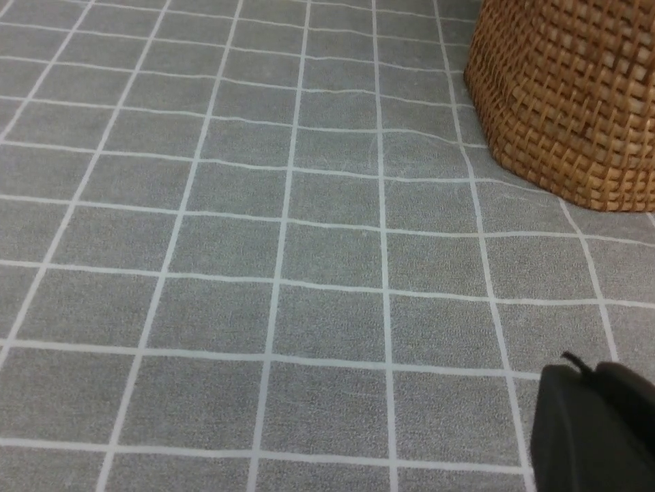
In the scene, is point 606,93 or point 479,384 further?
point 606,93

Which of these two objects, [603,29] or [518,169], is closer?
[603,29]

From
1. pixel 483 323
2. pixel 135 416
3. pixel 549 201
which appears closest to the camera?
pixel 135 416

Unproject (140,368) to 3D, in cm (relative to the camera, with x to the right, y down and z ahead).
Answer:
(-6.7, 4.4, 22.4)

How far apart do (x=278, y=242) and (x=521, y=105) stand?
145 mm

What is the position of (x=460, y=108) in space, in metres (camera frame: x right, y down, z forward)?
(0.081, -0.083, 0.373)

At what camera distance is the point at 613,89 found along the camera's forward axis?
0.913 feet

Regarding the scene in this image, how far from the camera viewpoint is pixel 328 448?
20.9cm

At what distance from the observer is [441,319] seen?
0.835 ft

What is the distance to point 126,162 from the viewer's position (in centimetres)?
30.7

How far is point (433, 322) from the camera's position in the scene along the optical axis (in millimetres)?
252

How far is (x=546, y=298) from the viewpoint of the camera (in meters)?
0.268

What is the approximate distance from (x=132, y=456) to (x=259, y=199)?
5.31 inches

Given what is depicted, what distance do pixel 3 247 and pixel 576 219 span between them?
26.4 cm

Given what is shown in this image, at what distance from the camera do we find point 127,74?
0.363 metres

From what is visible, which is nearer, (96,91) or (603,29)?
(603,29)

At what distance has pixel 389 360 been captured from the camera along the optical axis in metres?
0.237

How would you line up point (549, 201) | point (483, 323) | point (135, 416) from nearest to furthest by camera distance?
point (135, 416)
point (483, 323)
point (549, 201)

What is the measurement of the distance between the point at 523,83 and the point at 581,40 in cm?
3.7

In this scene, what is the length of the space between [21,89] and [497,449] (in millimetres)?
302

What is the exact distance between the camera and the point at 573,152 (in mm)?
303

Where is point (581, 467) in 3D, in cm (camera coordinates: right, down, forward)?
(3.2, 2.8, 7.8)

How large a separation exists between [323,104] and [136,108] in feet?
0.341
